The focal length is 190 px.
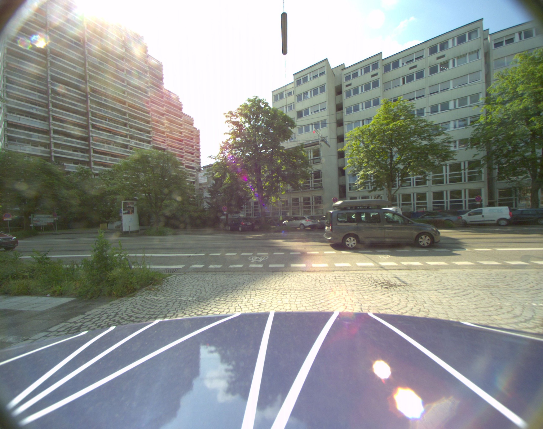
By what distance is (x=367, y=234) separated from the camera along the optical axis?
738 cm

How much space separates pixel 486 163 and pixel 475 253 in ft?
77.5

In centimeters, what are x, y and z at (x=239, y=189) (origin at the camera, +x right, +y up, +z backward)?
(-378, 306, -2177)

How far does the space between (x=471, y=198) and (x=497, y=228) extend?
1537cm

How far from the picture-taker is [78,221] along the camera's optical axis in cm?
3736

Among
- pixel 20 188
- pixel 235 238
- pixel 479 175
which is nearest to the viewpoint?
pixel 235 238

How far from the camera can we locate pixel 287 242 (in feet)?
34.2

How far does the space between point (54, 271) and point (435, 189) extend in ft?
119

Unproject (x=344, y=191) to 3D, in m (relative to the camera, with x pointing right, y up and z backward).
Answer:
(13.59, 4.73, -35.92)

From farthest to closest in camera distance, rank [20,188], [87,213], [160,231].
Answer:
[87,213]
[20,188]
[160,231]

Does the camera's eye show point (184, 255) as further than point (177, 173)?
No

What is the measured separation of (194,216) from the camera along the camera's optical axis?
88.1ft

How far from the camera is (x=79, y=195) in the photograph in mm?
34385

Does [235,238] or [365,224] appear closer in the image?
[365,224]

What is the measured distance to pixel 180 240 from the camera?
47.8 ft

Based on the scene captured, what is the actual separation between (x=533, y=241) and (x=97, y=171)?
2470 inches

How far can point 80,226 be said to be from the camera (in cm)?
3608

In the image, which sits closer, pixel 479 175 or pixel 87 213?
pixel 479 175

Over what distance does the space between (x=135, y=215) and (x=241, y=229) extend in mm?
13579

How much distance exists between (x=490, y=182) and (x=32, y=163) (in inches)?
2291

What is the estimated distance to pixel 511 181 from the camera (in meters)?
25.4

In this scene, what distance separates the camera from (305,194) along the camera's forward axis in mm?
30515

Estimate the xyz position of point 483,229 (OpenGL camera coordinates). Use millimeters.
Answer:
(14372, -867, -13003)
